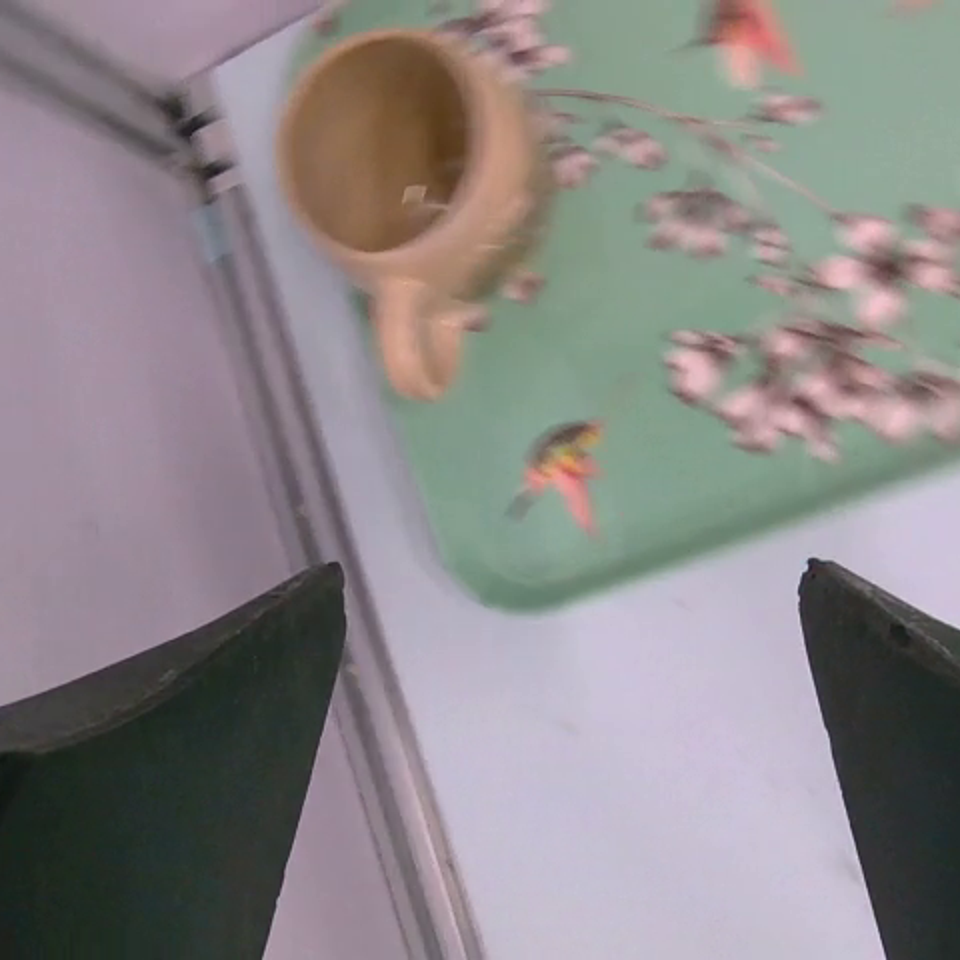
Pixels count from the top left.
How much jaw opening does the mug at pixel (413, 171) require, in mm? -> 92 millimetres
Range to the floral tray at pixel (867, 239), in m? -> 0.322 metres
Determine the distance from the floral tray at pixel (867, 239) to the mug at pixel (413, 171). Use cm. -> 19.7 centimetres
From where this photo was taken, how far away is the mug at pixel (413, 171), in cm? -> 34.3 centimetres
